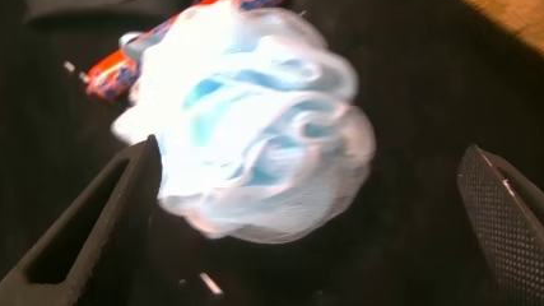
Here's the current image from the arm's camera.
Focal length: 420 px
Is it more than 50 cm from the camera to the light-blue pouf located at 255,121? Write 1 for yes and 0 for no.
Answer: 0
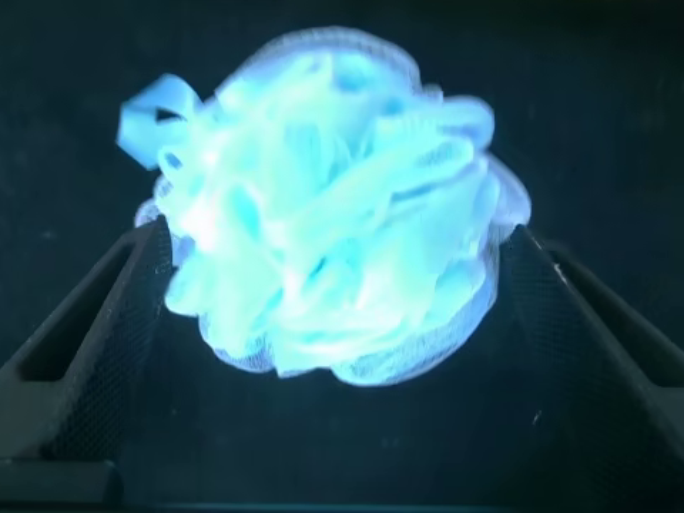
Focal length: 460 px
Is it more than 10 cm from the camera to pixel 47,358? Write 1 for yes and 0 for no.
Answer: 0
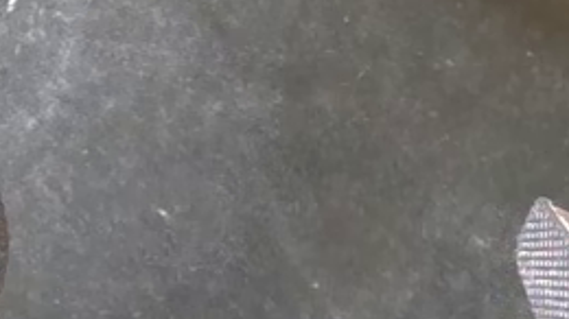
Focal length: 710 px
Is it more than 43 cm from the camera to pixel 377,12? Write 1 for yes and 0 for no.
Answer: 0
